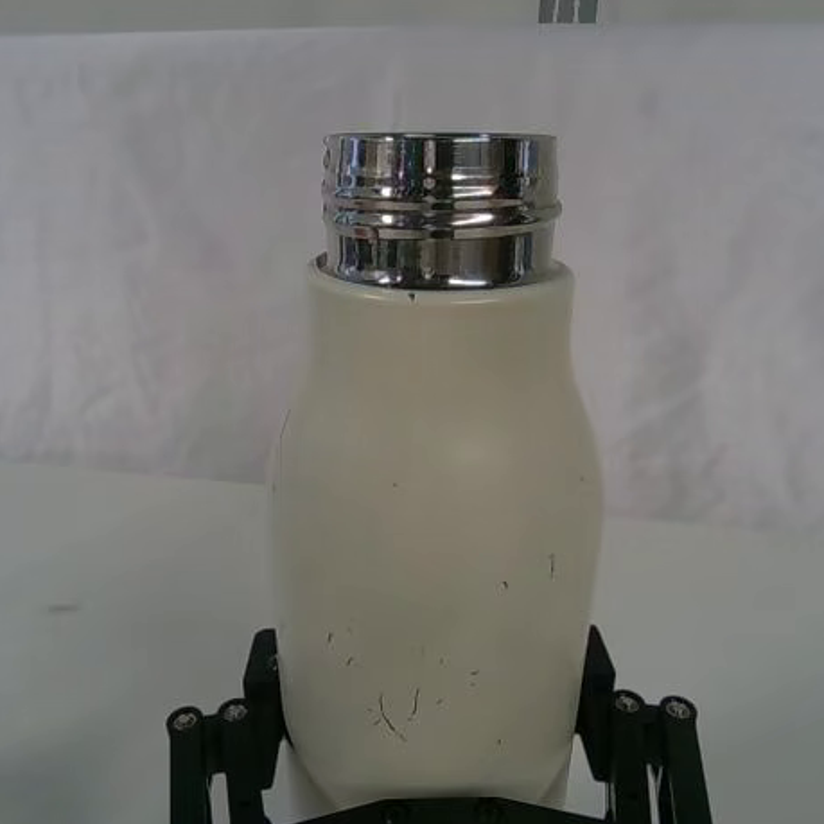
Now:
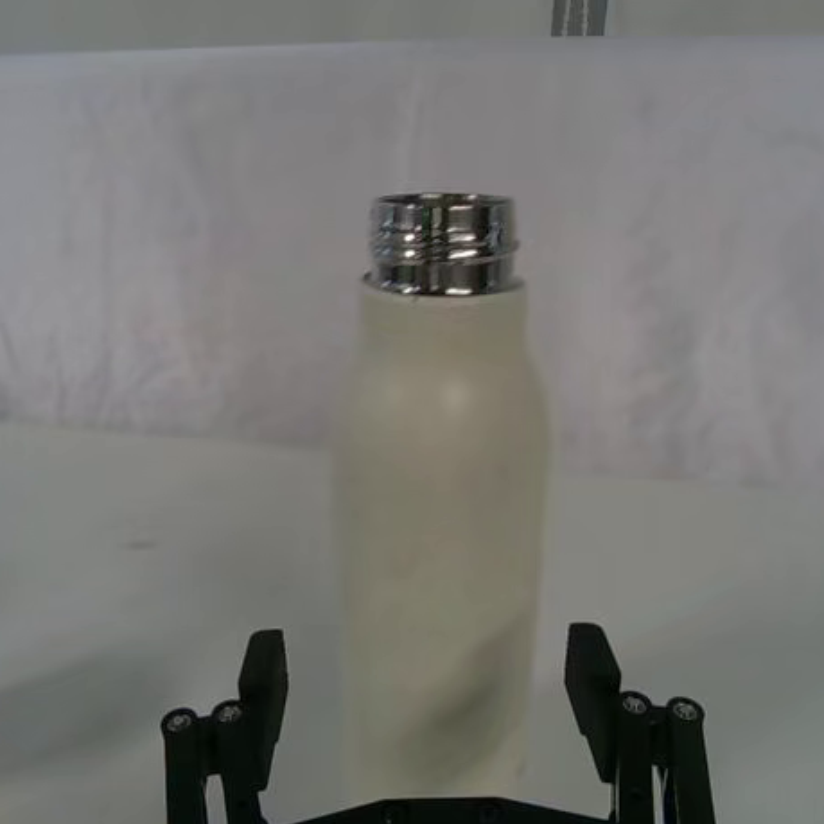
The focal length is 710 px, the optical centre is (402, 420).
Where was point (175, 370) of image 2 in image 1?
[121, 395]
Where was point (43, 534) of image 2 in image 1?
out of view
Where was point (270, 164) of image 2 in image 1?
[226, 165]
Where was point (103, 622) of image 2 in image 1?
[4, 712]
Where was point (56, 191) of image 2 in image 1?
out of view
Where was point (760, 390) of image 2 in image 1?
[772, 421]
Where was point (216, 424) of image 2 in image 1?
[167, 455]
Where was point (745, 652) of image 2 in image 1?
[784, 747]
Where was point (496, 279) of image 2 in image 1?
moved
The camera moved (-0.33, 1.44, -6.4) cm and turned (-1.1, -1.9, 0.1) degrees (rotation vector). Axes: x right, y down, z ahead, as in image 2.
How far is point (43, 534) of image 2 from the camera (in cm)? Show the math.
Match in image 1: out of view, so can't triangulate
Depth ≈ 47.5 cm
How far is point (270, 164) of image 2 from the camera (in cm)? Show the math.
Match in image 1: (226, 165)
Lens distortion: small
Corrected for the turn = (226, 165) rotated by (1.1, 1.9, -0.1) degrees = (249, 152)
Parallax in x = 249 − 270 = -21 px
Pixels from centre = 249 − 402 = -153 px
Depth = (focal length × move right − pixels from centre × move ahead) / parallax = (710 × (-0.33) − (-153) × (-6.4)) / (-21) = (-234.3 − 979.2) / (-21) = -1213.5 / (-21) = 57.8 cm
